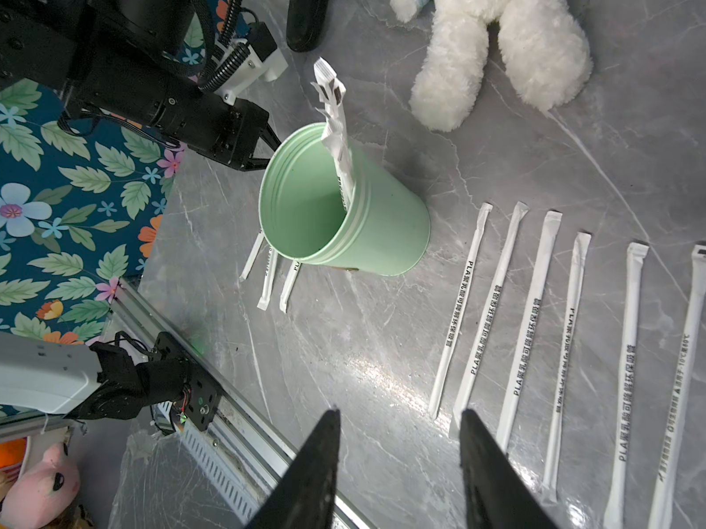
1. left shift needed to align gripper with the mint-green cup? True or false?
True.
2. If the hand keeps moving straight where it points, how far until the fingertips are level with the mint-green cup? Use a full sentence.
Looking down the gripper's axis, the fingertips are behind the mint-green cup by 17.3 cm.
